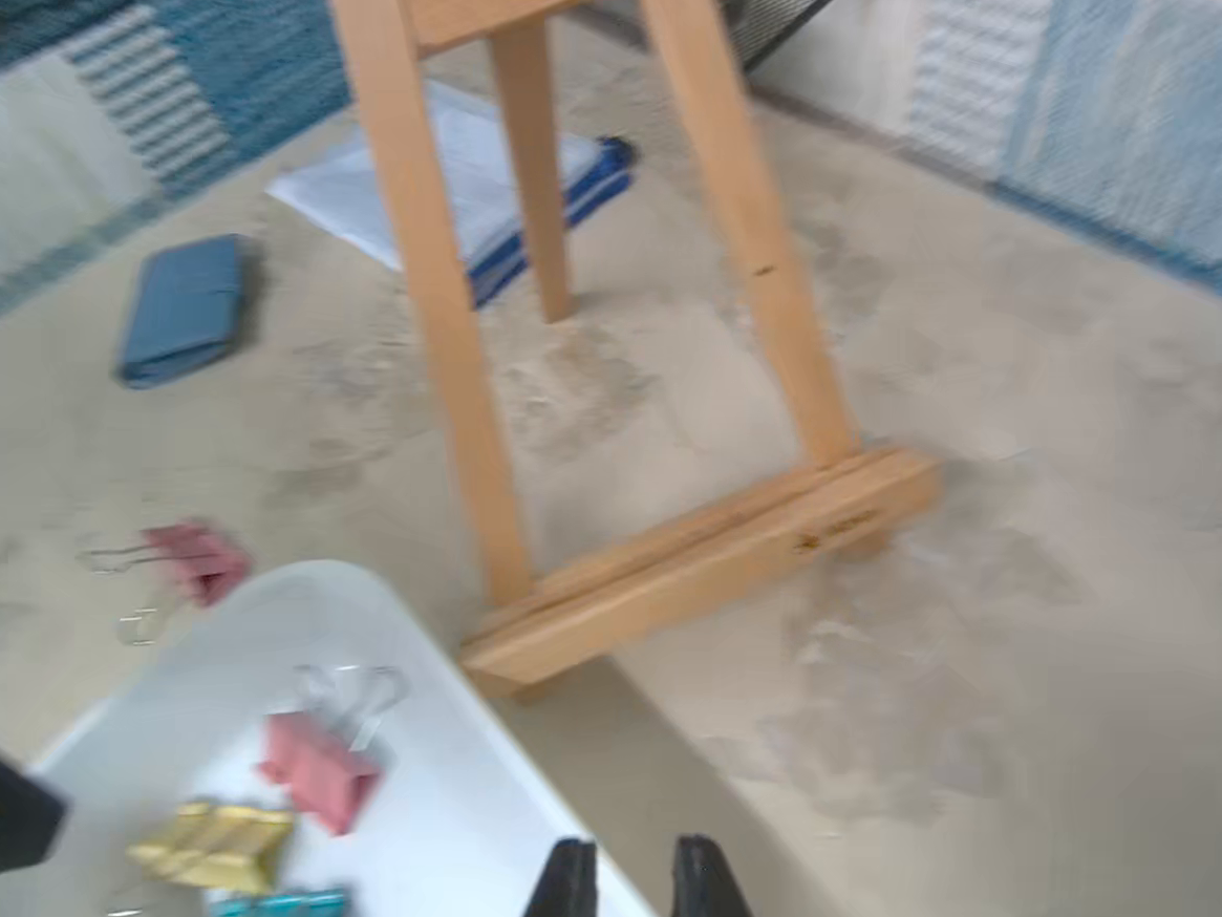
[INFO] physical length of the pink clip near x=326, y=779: 2in
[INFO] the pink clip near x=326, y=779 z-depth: 11in
